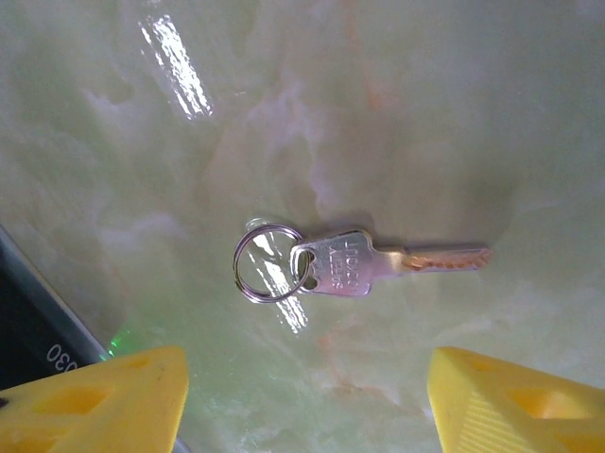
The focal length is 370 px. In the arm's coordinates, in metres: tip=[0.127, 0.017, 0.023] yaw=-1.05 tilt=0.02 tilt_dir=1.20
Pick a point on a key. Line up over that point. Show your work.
Key: at (343, 261)
Spot straight below the gripper: (308, 299)
Error right in the image ≈ 0.010 m
Error up in the image ≈ 0.015 m
Image right, in the arm's axes = (cos(yaw), sin(yaw)) = (cos(-1.05), sin(-1.05)) = (0.498, -0.867)
Image up, in the arm's axes = (-sin(yaw), cos(yaw)) = (0.867, 0.498)
Move = error right · image right + error up · image up = 0.010 · (0.498, -0.867) + 0.015 · (0.867, 0.498) = (0.018, -0.001) m
New position = tip + move = (0.127, 0.017) + (0.018, -0.001) = (0.145, 0.016) m
Distance to move = √(0.018² + (-0.001)²) = 0.018 m
Lined up before moving (within 0.02 m)? 0.018 < 0.02, so yes
